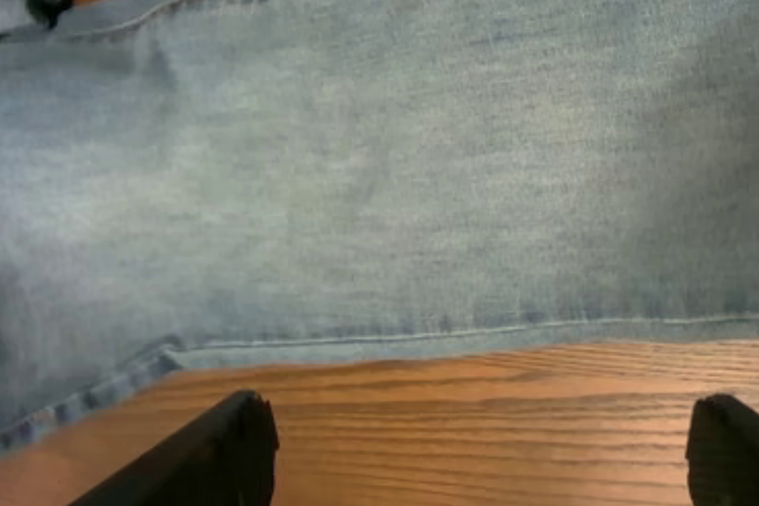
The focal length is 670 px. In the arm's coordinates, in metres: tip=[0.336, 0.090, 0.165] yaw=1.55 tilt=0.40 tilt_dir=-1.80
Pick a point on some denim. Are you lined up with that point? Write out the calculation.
Denim: pixel (716, 97)
Where the gripper would land: (665, 132)
Offset right in the picture ≈ 0.017 m
Offset up in the picture ≈ 0.014 m
Picture right, in the arm's axes = (cos(yaw), sin(yaw)) = (cos(1.55), sin(1.55)) = (0.021, 1.000)
Picture up, in the arm's axes = (-sin(yaw), cos(yaw)) = (-1.000, 0.021)
Move = offset right · picture right + offset up · picture up = 0.017 · (0.021, 1.000) + 0.014 · (-1.000, 0.021) = (-0.014, 0.017) m
New position = tip + move = (0.336, 0.090) + (-0.014, 0.017) = (0.322, 0.107) m
Length of the move = √((-0.014)² + 0.017²) = 0.022 m
Lined up (within 0.02 m)? 0.022 ≥ 0.02, so no
